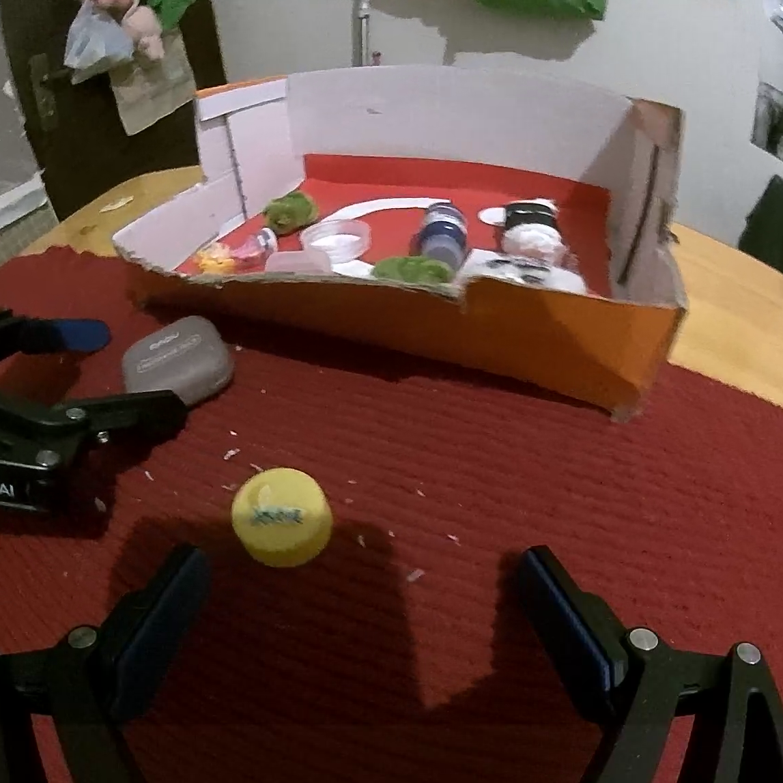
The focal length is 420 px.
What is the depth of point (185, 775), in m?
0.079
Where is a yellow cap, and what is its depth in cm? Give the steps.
Location: (281, 515)
Edge pixels: (241, 540), (324, 495)
Size in the image = sqrt((324 - 241)^2 + (540 - 495)^2) = 94 px
Actual size ≈ 2.8 cm
Distance from the camera = focal length * actual size / size in the image = 420 * 2.8 / 94 = 12.5 cm
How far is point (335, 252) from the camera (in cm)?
20.8
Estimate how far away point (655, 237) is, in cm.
13.4
